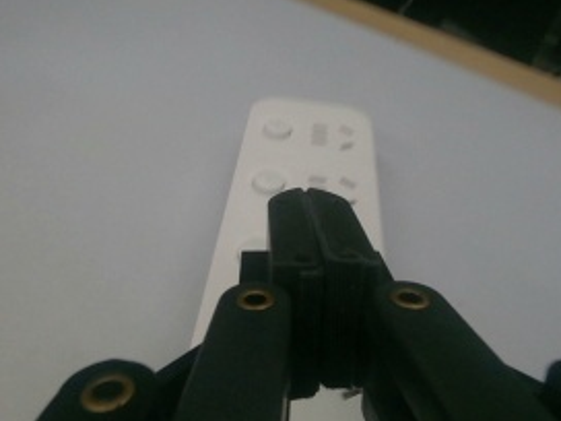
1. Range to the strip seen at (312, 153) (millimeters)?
228
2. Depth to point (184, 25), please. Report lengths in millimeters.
383
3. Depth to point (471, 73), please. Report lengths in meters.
0.370
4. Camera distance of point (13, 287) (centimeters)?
18.8
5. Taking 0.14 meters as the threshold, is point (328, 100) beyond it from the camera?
yes
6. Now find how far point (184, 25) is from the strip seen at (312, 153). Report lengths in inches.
8.9
